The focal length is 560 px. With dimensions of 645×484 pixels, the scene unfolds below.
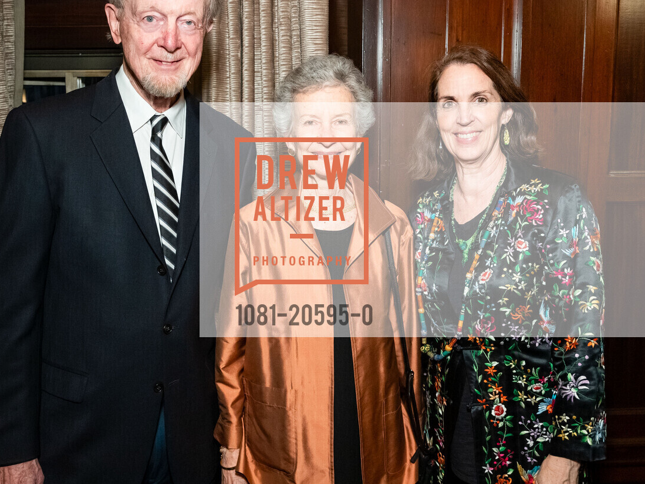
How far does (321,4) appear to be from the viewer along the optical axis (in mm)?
1921

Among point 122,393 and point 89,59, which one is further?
point 89,59

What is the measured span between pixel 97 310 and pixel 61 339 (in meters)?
0.11

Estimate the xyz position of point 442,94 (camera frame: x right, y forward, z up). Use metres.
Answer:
(0.31, 1.46, 0.38)

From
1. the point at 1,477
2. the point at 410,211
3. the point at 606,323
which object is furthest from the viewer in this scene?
the point at 606,323

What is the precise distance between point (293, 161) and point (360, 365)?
1.75ft

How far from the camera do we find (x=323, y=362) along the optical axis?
4.42 feet

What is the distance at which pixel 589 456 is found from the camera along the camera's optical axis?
1.33 metres

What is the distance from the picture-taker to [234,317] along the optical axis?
1.35 metres

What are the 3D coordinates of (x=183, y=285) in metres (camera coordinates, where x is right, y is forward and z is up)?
(-0.32, 1.31, -0.10)

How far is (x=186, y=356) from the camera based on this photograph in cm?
134

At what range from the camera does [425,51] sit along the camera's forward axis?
6.12 ft

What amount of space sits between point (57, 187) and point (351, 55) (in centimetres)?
119

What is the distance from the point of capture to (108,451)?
1.31 metres

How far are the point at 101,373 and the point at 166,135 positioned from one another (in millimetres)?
574

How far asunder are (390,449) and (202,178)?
0.80m

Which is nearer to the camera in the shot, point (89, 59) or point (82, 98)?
point (82, 98)

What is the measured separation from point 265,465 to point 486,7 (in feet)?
5.08

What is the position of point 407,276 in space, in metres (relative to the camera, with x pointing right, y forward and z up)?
(0.22, 1.46, -0.09)

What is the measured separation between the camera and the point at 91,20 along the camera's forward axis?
6.78 feet

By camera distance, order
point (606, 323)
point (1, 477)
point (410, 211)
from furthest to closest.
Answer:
point (606, 323)
point (410, 211)
point (1, 477)

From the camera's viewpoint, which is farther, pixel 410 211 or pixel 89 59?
pixel 89 59

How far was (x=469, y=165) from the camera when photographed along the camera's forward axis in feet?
4.77
